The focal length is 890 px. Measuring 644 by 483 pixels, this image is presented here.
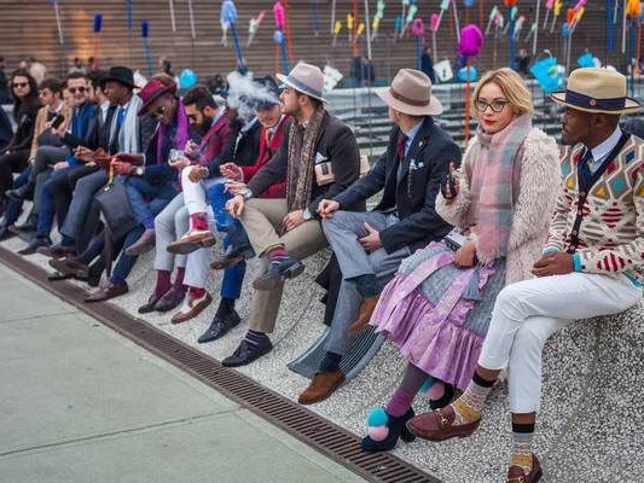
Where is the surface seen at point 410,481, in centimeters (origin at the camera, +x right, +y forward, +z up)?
(33, 329, -89)

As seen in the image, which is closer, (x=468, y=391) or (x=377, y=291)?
(x=468, y=391)

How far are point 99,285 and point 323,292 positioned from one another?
8.32ft

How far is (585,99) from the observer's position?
2.97 m

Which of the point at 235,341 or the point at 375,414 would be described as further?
the point at 235,341

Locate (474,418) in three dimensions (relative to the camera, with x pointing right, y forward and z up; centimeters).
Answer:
(53, 310, -62)

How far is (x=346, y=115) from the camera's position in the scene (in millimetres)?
13266

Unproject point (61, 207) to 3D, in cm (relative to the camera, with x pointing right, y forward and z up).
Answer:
(-224, 762, 29)

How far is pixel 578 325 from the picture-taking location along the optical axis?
314cm

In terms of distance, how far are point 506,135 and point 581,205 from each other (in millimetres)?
548

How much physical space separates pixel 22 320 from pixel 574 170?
157 inches

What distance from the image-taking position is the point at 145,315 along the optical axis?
5909 mm

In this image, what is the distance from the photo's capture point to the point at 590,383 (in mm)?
3092

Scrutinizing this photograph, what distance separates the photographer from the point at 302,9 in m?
34.3

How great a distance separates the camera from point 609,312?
2965mm

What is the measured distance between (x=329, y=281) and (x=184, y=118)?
7.35 ft

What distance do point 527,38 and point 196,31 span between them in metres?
11.7

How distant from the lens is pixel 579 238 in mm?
3055

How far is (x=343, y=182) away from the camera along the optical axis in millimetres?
4703

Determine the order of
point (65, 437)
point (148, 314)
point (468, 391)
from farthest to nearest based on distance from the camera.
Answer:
point (148, 314) > point (65, 437) > point (468, 391)

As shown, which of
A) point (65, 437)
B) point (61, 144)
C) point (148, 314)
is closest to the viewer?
point (65, 437)

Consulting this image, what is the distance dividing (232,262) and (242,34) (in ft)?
94.6

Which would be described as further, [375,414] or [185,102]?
[185,102]
